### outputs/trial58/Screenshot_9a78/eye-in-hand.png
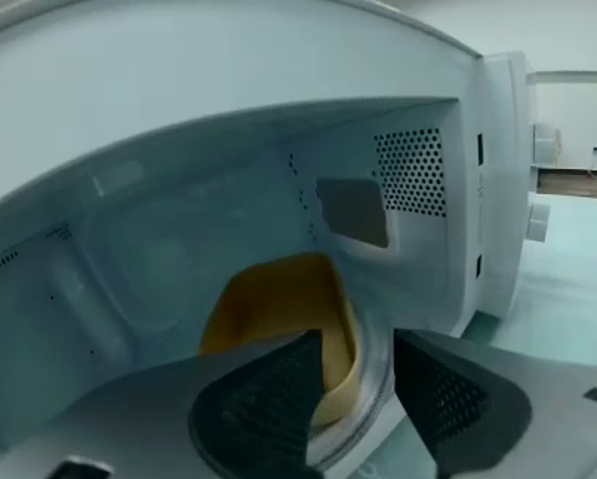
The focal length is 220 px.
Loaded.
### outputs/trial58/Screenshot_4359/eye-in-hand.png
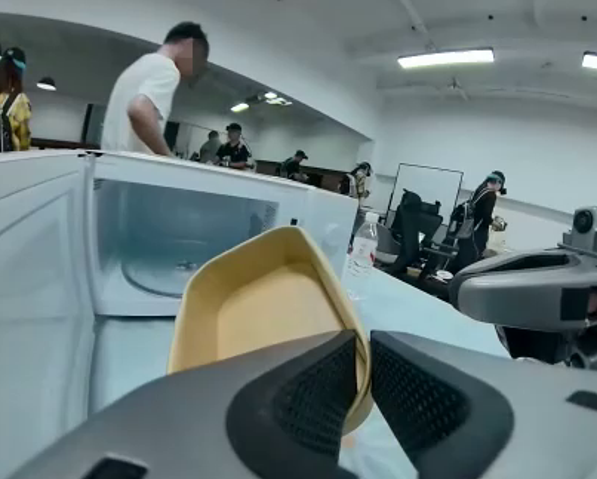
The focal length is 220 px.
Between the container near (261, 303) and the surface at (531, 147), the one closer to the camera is the container near (261, 303).
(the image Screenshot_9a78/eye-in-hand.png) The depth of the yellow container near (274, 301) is 25 centimeters.
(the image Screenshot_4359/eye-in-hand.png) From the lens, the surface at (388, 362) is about 9 centimeters away.
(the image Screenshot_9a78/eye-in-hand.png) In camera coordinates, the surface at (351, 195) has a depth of 22 centimeters.
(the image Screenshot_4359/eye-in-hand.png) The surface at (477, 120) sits 246 centimeters from the camera.
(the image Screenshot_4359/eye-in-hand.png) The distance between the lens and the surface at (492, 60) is 134 centimeters.
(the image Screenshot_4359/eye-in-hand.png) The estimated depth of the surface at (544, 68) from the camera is 126 centimeters.
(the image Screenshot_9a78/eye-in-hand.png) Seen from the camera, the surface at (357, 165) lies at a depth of 19 centimeters.
